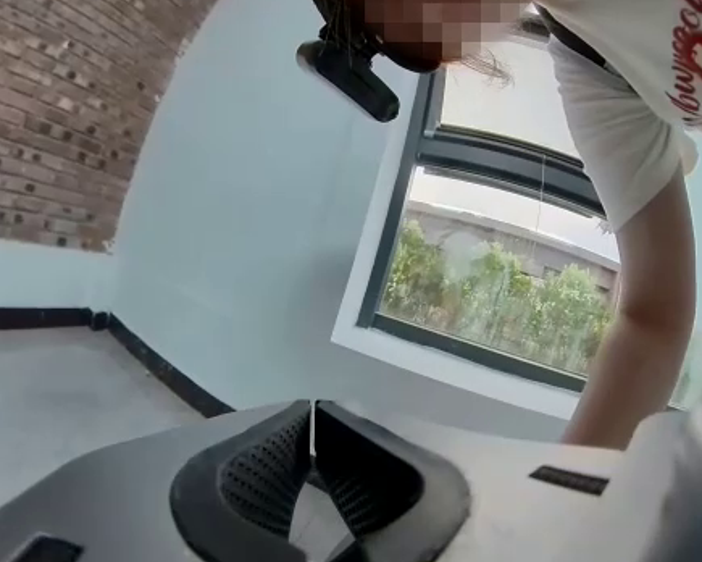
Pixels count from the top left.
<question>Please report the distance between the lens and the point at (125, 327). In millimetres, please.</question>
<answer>715 mm</answer>
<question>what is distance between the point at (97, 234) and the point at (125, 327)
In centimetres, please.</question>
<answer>44.8 cm</answer>
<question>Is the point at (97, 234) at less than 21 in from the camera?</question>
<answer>no</answer>
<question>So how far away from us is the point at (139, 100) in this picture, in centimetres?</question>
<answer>68.8 cm</answer>
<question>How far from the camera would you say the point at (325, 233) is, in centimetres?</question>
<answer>52.8 cm</answer>
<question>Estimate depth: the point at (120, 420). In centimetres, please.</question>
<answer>40.6 cm</answer>
